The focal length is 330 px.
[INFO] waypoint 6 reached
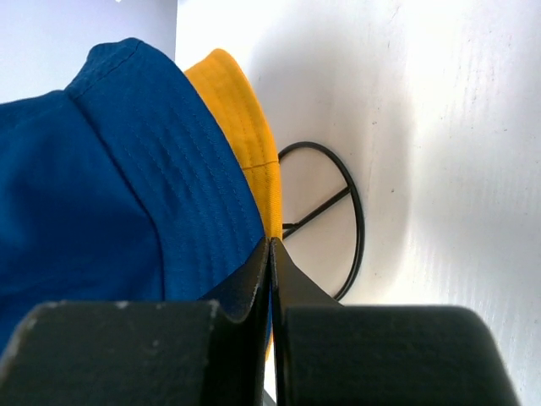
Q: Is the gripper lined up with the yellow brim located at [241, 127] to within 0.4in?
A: no
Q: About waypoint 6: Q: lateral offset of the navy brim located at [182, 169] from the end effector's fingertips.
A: left by 1.7in
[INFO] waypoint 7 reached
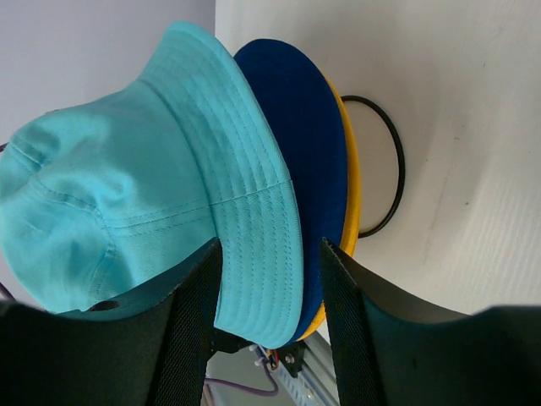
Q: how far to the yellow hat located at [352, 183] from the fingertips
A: 2.6in
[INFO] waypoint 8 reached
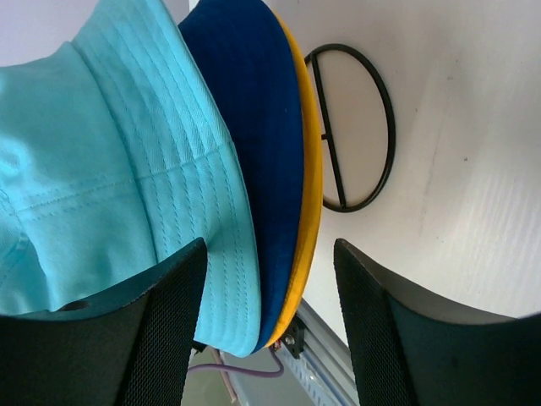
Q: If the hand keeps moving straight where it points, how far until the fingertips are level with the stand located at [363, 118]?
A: 5.3in
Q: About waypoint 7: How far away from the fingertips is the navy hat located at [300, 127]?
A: 3.3in
